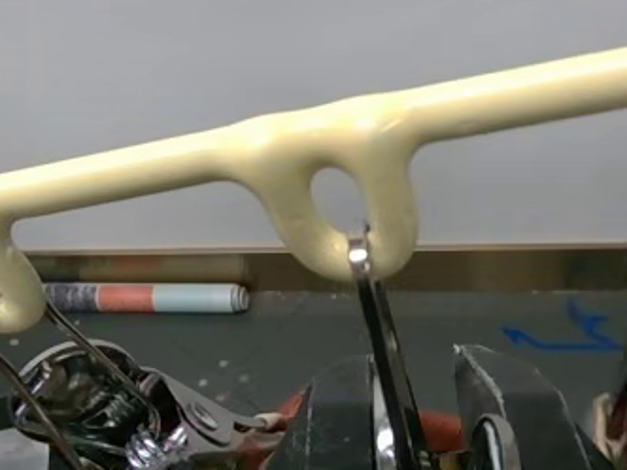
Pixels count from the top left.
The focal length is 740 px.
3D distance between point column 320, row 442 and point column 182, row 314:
108.8 cm.
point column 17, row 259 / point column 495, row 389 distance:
6.5 cm.
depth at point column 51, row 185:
9.2 cm.
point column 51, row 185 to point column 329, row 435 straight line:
4.6 cm.
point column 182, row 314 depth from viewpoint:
113.9 cm.
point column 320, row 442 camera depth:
7.4 cm.
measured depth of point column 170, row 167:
8.7 cm.
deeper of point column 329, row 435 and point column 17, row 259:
Point column 17, row 259.
